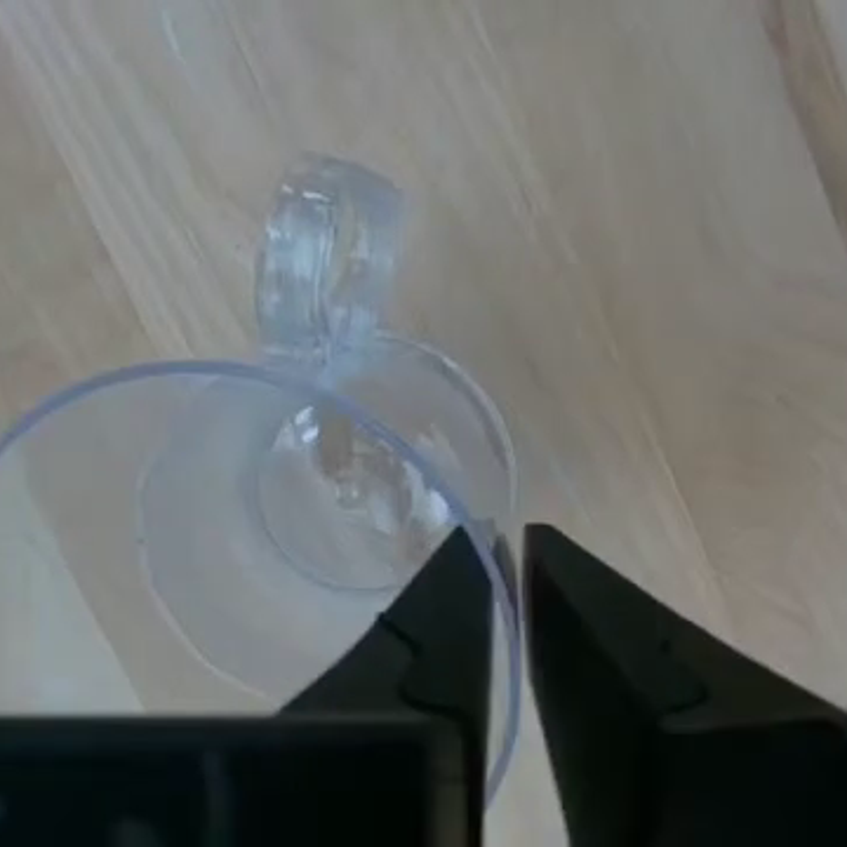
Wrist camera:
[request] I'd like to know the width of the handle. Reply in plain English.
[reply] From the image, the width of the handle is estimated at 28 mm.
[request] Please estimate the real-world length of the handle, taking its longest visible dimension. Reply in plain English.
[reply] Measured end to end, the handle is approximately 42 mm.
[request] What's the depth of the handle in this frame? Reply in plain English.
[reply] The range from the camera to the handle is 157 mm.
